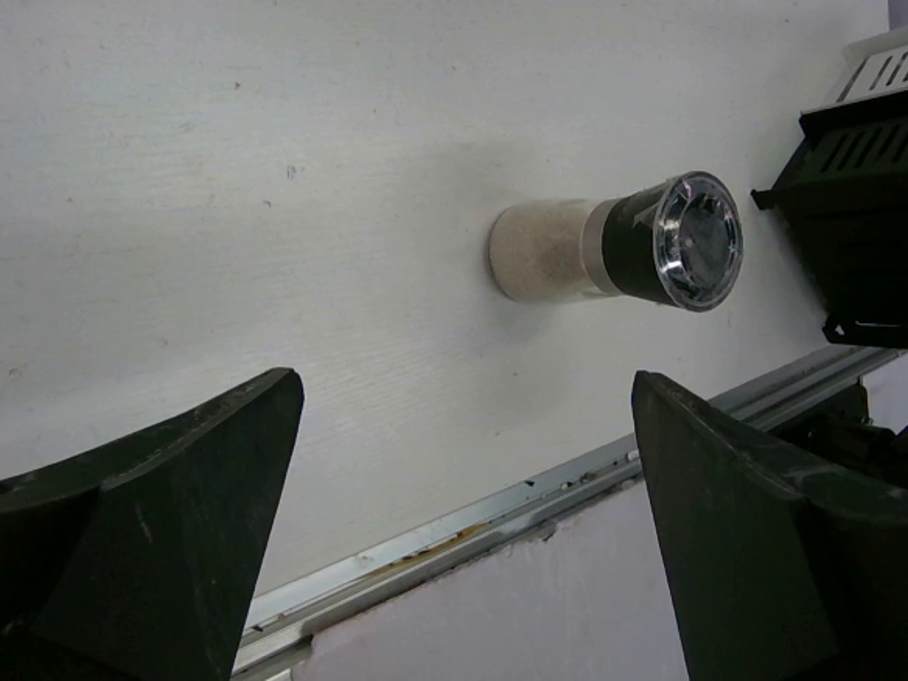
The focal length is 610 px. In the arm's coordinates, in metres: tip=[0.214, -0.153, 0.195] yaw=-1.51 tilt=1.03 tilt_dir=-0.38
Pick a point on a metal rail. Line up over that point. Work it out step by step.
Metal rail: pixel (467, 526)
Going straight down, the gripper lands at: (263, 348)
Error right in the image ≈ 0.122 m
Error up in the image ≈ -0.112 m
Image right, in the arm's axes = (cos(yaw), sin(yaw)) = (cos(-1.51), sin(-1.51)) = (0.061, -0.998)
Image up, in the arm's axes = (-sin(yaw), cos(yaw)) = (0.998, 0.061)
Move = error right · image right + error up · image up = 0.122 · (0.061, -0.998) + (-0.112) · (0.998, 0.061) = (-0.104, -0.129) m
Target = tip + move = (0.214, -0.153) + (-0.104, -0.129) = (0.110, -0.282) m
Length of the move = √((-0.104)² + (-0.129)²) = 0.166 m
Lined up already (within 0.02 m)? 0.166 ≥ 0.02, so no
